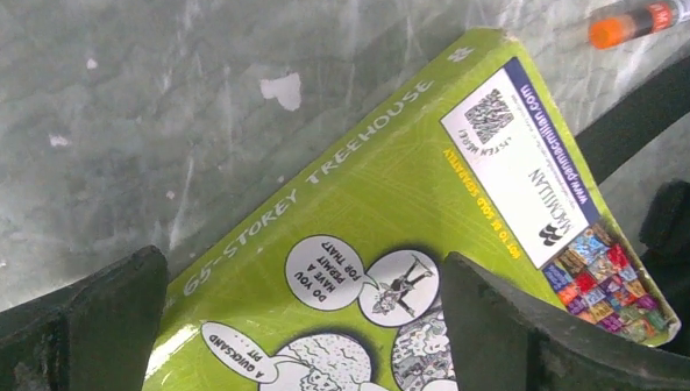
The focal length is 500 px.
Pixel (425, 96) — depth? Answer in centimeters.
14.3 centimeters.

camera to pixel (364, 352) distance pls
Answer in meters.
0.161 meters.

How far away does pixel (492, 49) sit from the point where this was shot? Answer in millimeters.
140 millimeters.

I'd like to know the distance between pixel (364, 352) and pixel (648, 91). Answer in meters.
0.143 meters.

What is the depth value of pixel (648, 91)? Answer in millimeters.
192 millimeters.

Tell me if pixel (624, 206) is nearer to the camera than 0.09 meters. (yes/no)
No.

